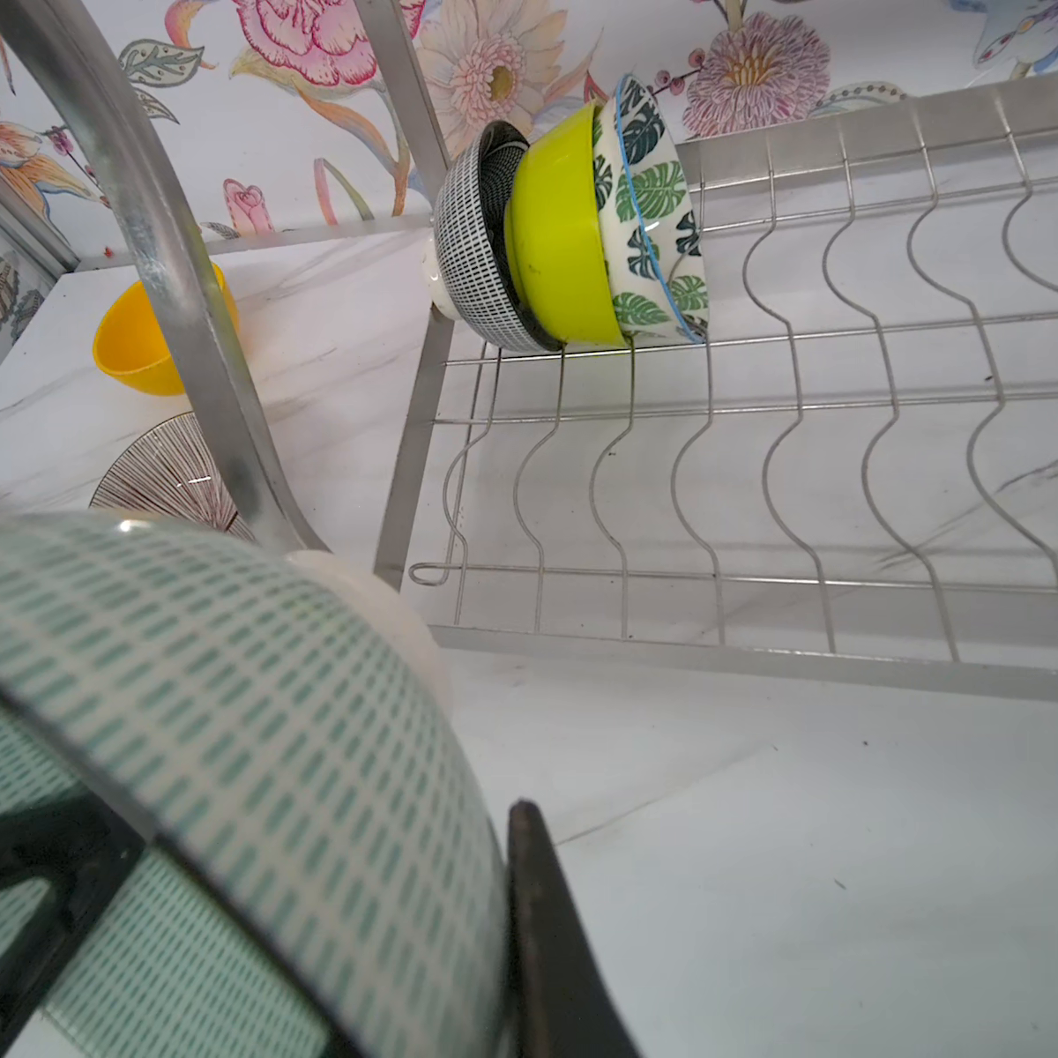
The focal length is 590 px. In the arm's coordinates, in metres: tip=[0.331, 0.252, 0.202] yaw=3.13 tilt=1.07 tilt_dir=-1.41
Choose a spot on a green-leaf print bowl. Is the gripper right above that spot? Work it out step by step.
Green-leaf print bowl: at (659, 280)
Spot straight below the gripper: (601, 884)
Error right in the image: about 0.063 m
Error up in the image: about 0.204 m
Image right, in the arm's axes = (cos(yaw), sin(yaw)) = (cos(3.13), sin(3.13)) = (-1.000, 0.012)
Image up, in the arm's axes = (-sin(yaw), cos(yaw)) = (-0.012, -1.000)
Move = error right * image right + error up * image up = 0.063 * (-1.000, 0.012) + 0.204 * (-0.012, -1.000) = (-0.065, -0.203) m
New position = tip + move = (0.331, 0.252) + (-0.065, -0.203) = (0.266, 0.049) m
Length of the move = sqrt((-0.065)^2 + (-0.203)^2) = 0.213 m
Lined up (within 0.02 m)? 0.213 >= 0.02, so no
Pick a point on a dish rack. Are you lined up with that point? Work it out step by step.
Dish rack: at (976, 468)
Spot straight below the gripper: (601, 884)
Error right in the image: about 0.189 m
Error up in the image: about 0.147 m
Image right, in the arm's axes = (cos(yaw), sin(yaw)) = (cos(3.13), sin(3.13)) = (-1.000, 0.012)
Image up, in the arm's axes = (-sin(yaw), cos(yaw)) = (-0.012, -1.000)
Move = error right * image right + error up * image up = 0.189 * (-1.000, 0.012) + 0.147 * (-0.012, -1.000) = (-0.191, -0.145) m
New position = tip + move = (0.331, 0.252) + (-0.191, -0.145) = (0.140, 0.107) m
Length of the move = sqrt((-0.191)^2 + (-0.145)^2) = 0.240 m
Lined up (within 0.02 m)? 0.240 >= 0.02, so no
